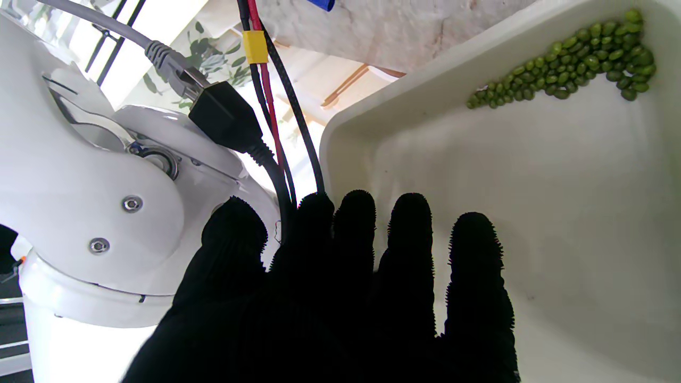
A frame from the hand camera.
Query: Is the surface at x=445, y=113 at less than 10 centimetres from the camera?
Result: Nope
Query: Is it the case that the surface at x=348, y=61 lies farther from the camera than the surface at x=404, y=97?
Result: Yep
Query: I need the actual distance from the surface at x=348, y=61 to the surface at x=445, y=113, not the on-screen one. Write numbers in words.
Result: Fifty-eight centimetres
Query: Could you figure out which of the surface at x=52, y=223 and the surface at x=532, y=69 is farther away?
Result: The surface at x=532, y=69
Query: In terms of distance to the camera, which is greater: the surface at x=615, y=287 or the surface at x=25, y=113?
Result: The surface at x=615, y=287
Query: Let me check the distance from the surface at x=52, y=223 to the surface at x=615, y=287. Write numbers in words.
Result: Twenty-five centimetres
